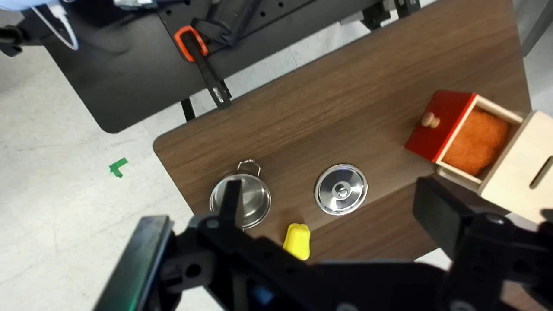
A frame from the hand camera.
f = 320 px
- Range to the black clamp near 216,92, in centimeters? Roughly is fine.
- 41 cm
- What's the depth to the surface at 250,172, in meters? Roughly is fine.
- 0.55 m
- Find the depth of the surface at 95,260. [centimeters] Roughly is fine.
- 133 cm
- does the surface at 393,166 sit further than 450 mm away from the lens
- yes
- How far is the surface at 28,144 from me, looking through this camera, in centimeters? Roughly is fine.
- 115 cm
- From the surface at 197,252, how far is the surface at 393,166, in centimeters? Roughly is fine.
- 54 cm
